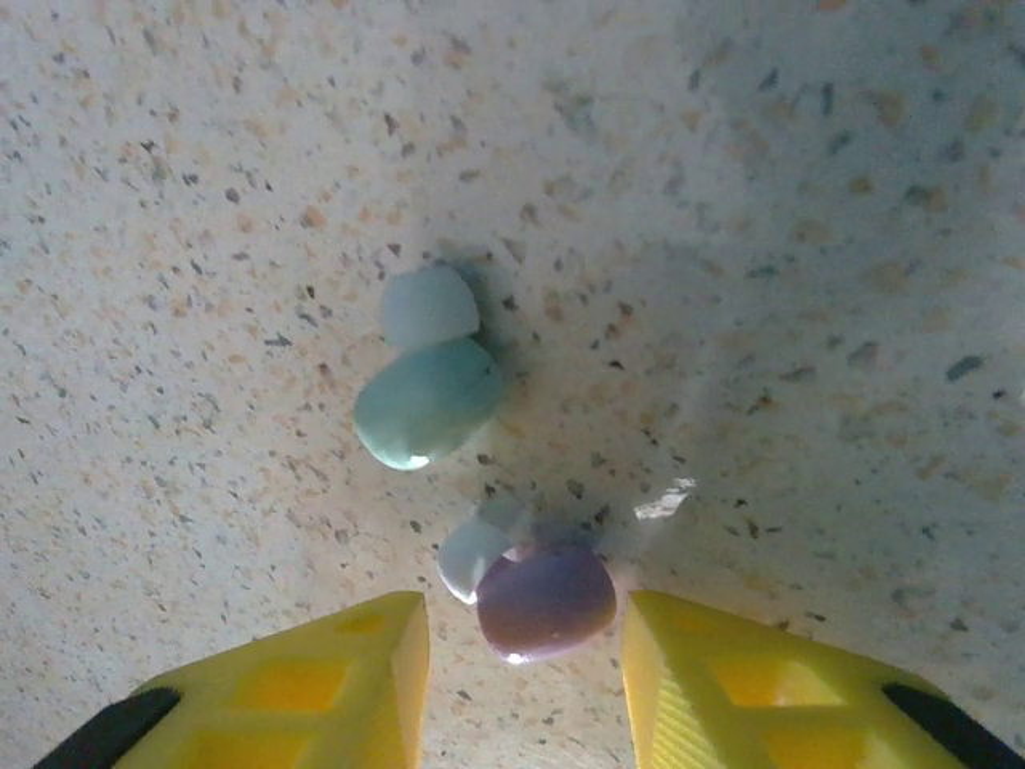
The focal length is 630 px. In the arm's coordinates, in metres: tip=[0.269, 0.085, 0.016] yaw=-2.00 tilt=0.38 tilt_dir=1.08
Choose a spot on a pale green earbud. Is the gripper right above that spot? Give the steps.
Pale green earbud: at (425, 402)
Spot straight below the gripper: (524, 623)
Offset right in the picture ≈ -0.010 m
Offset up in the picture ≈ 0.037 m
Picture right, in the arm's axes = (cos(yaw), sin(yaw)) = (cos(-2.00), sin(-2.00)) = (-0.416, -0.909)
Picture up, in the arm's axes = (-sin(yaw), cos(yaw)) = (0.909, -0.416)
Move = offset right × picture right + offset up × picture up = -0.010 × (-0.416, -0.909) + 0.037 × (0.909, -0.416) = (0.038, -0.006) m
New position = tip + move = (0.269, 0.085) + (0.038, -0.006) = (0.307, 0.079) m
Length of the move = √(0.038² + (-0.006)²) = 0.038 m
Lined up (within 0.02 m)? 0.038 ≥ 0.02, so no
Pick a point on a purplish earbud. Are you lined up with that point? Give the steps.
Purplish earbud: at (548, 603)
Spot straight below the gripper: (524, 623)
Offset right in the picture ≈ 0.005 m
Offset up in the picture ≈ 0.009 m
Picture right, in the arm's axes = (cos(yaw), sin(yaw)) = (cos(-2.00), sin(-2.00)) = (-0.416, -0.909)
Picture up, in the arm's axes = (-sin(yaw), cos(yaw)) = (0.909, -0.416)
Move = offset right × picture right + offset up × picture up = 0.005 × (-0.416, -0.909) + 0.009 × (0.909, -0.416) = (0.006, -0.008) m
New position = tip + move = (0.269, 0.085) + (0.006, -0.008) = (0.275, 0.077) m
Length of the move = √(0.006² + (-0.008)²) = 0.010 m
Lined up (within 0.02 m)? 0.010 < 0.02, so yes
